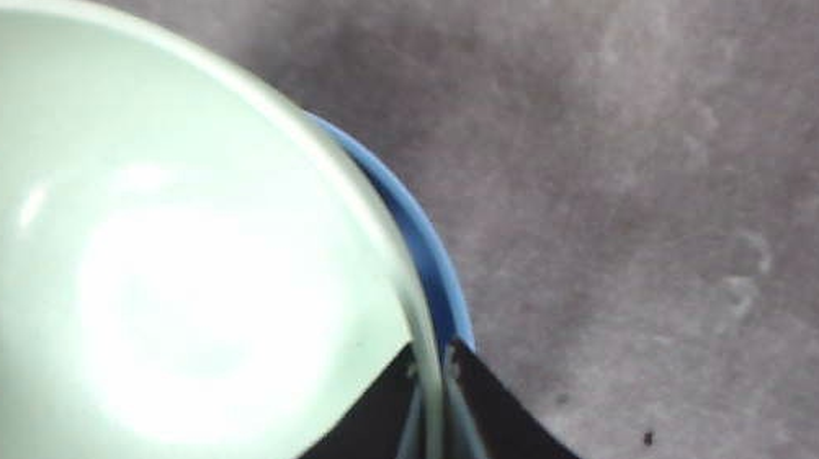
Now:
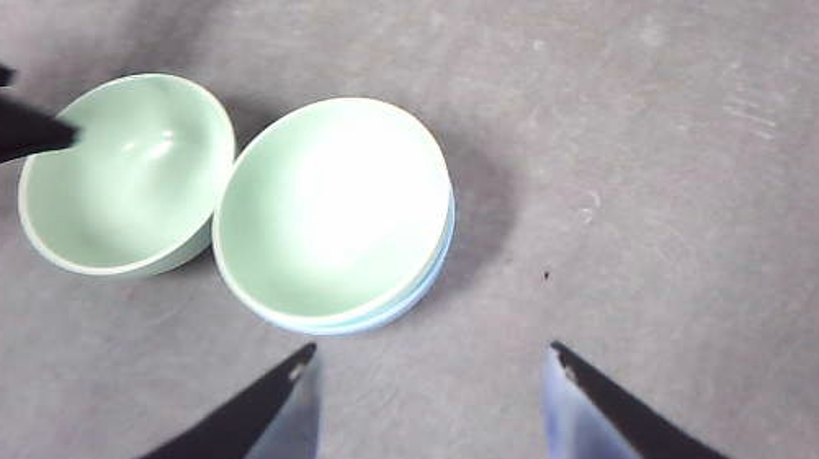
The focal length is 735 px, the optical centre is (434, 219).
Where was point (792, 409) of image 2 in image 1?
out of view
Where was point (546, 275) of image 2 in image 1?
[648, 439]
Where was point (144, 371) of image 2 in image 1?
out of view
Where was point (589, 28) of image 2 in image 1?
out of view
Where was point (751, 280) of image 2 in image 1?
out of view
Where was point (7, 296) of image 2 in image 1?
out of view
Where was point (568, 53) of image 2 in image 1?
out of view
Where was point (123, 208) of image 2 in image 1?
out of view
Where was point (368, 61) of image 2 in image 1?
out of view
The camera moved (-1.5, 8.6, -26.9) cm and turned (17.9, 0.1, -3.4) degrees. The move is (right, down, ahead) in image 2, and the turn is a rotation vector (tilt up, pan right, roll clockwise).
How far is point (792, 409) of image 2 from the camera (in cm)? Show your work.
Match in image 1: out of view, so can't triangulate
Depth ≈ 38.9 cm
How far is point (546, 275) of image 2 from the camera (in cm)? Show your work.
Match in image 1: (648, 439)
Lens distortion: small
Corrected for the turn = (648, 439) rotated by (-17.9, -0.1, 3.4) degrees = (659, 741)
Shift in y = 741 − 275 = 466 px
Pixels from centre = 741 − 219 = 522 px
Depth = (focal length × move down − pixels from centre × move ahead) ÷ shift = (735 × 8.6 − 522 × (-26.9)) ÷ 466 = (6321 − (-14041.8)) ÷ 466 = 20362.8 ÷ 466 = 43.7 cm
